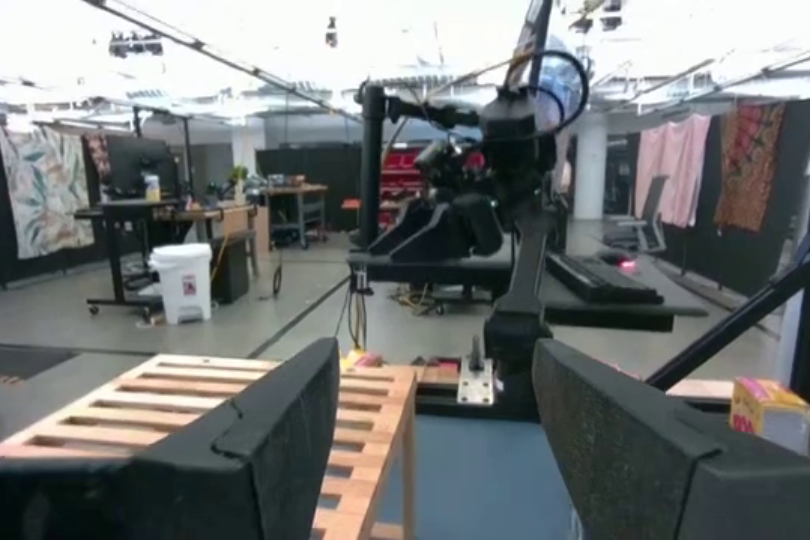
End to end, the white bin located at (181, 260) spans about 2.0 ft.
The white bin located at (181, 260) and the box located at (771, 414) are 12.5 ft apart.
